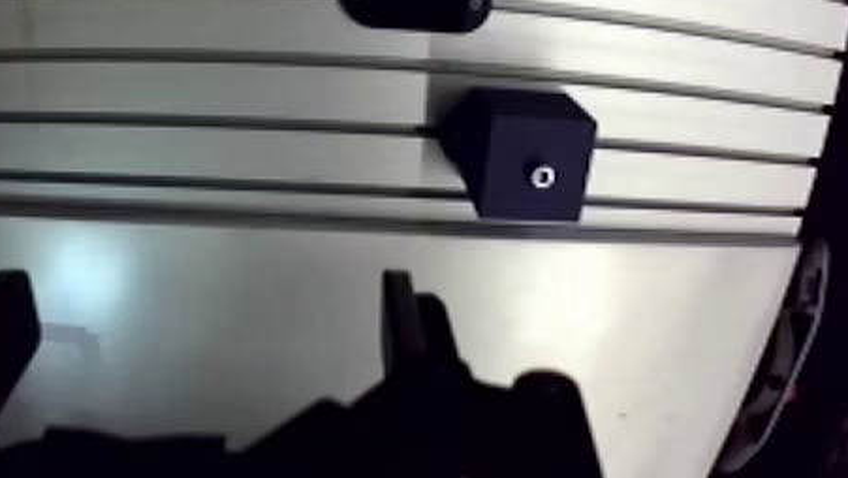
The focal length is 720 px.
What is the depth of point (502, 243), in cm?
56.5
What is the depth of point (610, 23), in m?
0.498
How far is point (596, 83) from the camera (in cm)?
52.0
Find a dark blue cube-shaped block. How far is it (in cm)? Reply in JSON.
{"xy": [514, 134], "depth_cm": 46.0}
